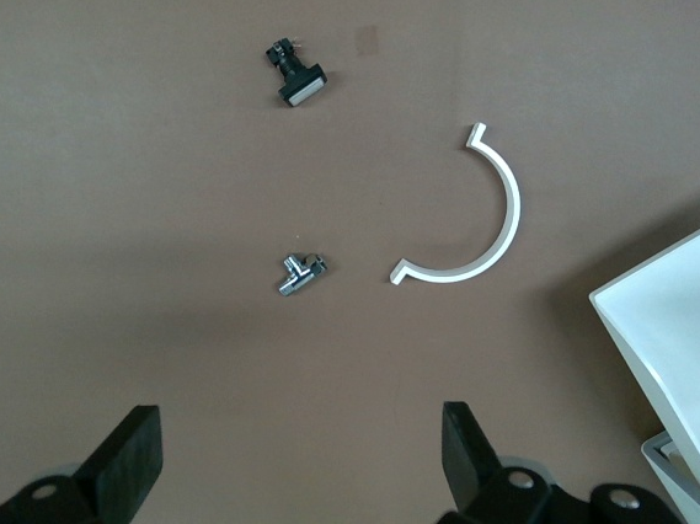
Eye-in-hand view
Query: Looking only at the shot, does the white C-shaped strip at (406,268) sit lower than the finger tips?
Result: no
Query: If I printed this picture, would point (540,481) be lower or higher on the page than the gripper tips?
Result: lower
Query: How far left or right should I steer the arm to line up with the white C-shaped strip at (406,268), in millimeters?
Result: 88 to the right
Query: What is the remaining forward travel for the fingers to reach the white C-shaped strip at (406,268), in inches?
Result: 14.1
